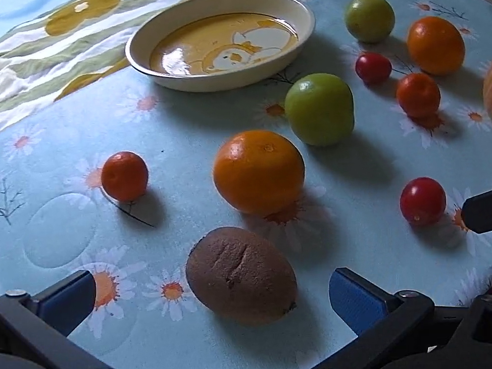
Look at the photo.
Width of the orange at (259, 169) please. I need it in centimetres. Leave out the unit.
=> 5.7
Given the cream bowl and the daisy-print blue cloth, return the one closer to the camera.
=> daisy-print blue cloth
